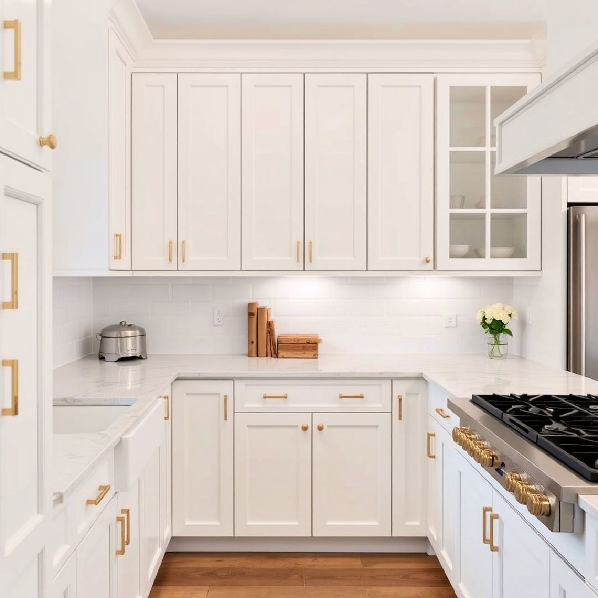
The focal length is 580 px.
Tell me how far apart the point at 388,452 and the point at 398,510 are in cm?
29

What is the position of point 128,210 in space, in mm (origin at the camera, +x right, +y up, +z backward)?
(-848, 443, -2900)

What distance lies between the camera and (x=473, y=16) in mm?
2744

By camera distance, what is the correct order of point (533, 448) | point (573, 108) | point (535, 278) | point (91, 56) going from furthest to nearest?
point (535, 278) > point (91, 56) > point (533, 448) > point (573, 108)

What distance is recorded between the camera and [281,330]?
3.34 meters

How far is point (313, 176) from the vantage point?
2955 mm

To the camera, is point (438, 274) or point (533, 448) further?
point (438, 274)

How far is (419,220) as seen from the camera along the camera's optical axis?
9.77 feet

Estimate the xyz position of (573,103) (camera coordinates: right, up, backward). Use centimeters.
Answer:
(57, 40, -121)

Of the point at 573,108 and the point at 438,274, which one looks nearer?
the point at 573,108

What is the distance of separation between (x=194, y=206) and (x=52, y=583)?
206 cm

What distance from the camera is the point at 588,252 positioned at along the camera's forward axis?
2643mm

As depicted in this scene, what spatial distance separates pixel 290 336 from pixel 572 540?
205 centimetres

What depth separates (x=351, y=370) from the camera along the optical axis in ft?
9.24

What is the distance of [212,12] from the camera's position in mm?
2711

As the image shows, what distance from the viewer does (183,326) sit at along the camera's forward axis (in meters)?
3.34

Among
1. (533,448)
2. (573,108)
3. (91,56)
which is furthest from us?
(91,56)

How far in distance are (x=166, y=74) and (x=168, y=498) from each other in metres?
2.08

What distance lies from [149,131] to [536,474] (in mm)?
2416

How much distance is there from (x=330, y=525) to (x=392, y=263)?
52.3 inches

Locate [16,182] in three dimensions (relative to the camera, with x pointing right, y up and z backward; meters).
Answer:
(-0.47, 0.19, -0.98)

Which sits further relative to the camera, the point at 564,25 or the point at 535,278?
the point at 535,278

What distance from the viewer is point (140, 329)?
3.10 m
